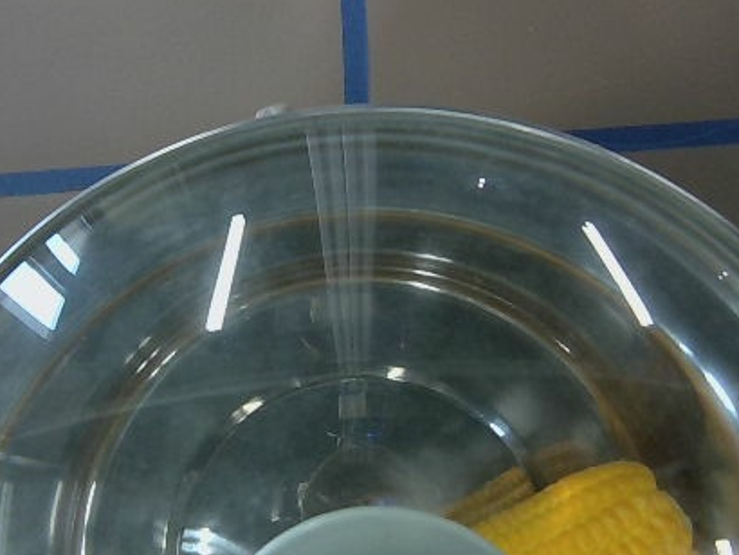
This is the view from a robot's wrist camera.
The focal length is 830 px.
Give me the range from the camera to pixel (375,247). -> ~9.7 inches
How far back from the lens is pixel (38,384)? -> ~8.7 inches
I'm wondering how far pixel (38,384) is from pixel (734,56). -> ~11.1 inches
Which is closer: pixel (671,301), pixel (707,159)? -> pixel (671,301)
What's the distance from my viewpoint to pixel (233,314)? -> ~10.0 inches
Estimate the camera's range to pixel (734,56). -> ~13.3 inches
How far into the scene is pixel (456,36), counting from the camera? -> ~13.4 inches
